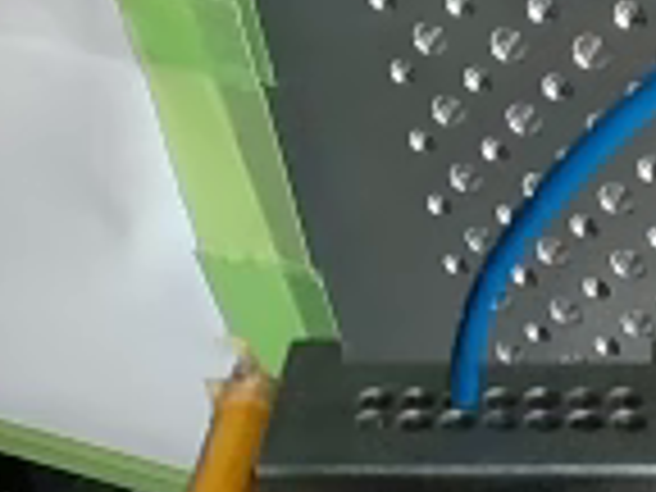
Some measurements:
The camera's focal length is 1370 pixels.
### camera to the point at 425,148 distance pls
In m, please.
0.335 m

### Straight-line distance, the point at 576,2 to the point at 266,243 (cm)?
14.0 cm

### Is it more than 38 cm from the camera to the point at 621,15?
no

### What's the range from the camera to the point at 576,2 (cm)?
28.2 cm

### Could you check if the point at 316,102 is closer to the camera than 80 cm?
yes

